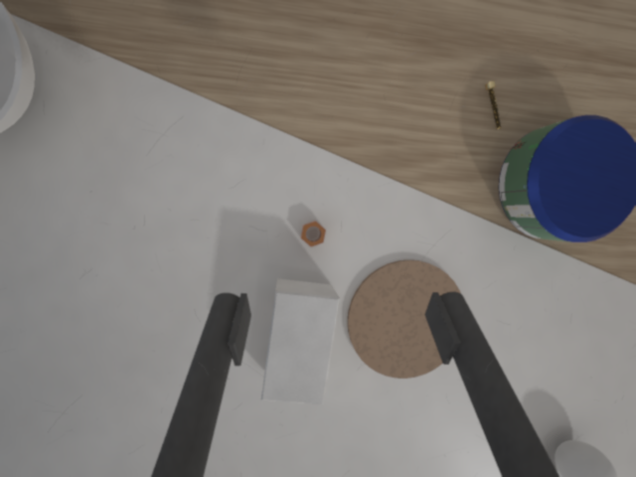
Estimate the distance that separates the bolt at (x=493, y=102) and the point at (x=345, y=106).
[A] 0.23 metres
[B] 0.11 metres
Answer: [B]
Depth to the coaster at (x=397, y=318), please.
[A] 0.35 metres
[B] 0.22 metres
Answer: [B]
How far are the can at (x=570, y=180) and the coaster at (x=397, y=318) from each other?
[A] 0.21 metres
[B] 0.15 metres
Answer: [B]
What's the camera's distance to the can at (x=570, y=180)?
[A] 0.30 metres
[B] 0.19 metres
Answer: [B]
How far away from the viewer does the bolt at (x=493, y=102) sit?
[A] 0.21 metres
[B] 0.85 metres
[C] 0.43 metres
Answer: [A]
